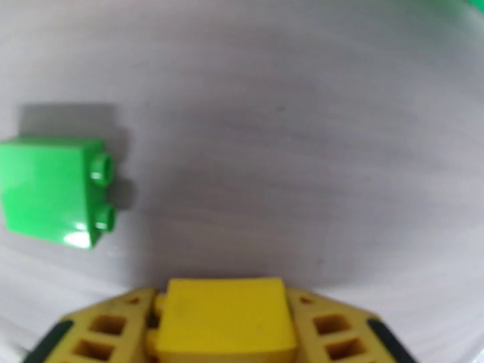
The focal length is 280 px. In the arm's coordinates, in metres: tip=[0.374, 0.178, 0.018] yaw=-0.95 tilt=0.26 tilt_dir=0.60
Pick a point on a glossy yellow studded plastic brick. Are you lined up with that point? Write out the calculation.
Glossy yellow studded plastic brick: pixel (224, 311)
Spot straight below the gripper: (228, 288)
Gap right in the image ≈ -0.002 m
Gap up in the image ≈ 0.010 m, after correcting for the viewing angle (in raw pixels, the point is below the landing spot)
Image right, in the arm's axes = (cos(yaw), sin(yaw)) = (cos(-0.95), sin(-0.95)) = (0.582, -0.813)
Image up, in the arm's axes = (-sin(yaw), cos(yaw)) = (0.813, 0.582)
Move = gap right × image right + gap up × image up = -0.002 × (0.582, -0.813) + 0.010 × (0.813, 0.582) = (0.007, 0.007) m
Goal = tip + move = (0.374, 0.178) + (0.007, 0.007) = (0.381, 0.185) m
Distance to move = √(0.007² + 0.007²) = 0.010 m
Lined up (within 0.02 m)? 0.010 < 0.02, so yes
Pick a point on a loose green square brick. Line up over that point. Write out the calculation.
Loose green square brick: pixel (51, 190)
Spot straight below the gripper: (228, 288)
Gap right in the image ≈ -0.052 m
Gap up in the image ≈ 0.044 m
Image right, in the arm's axes = (cos(yaw), sin(yaw)) = (cos(-0.95), sin(-0.95)) = (0.582, -0.813)
Image up, in the arm's axes = (-sin(yaw), cos(yaw)) = (0.813, 0.582)
Move = gap right × image right + gap up × image up = -0.052 × (0.582, -0.813) + 0.044 × (0.813, 0.582) = (0.006, 0.068) m
Goal = tip + move = (0.374, 0.178) + (0.006, 0.068) = (0.380, 0.246) m
Distance to move = √(0.006² + 0.068²) = 0.068 m
Lined up before the move (within 0.02 m)? 0.068 ≥ 0.02, so no
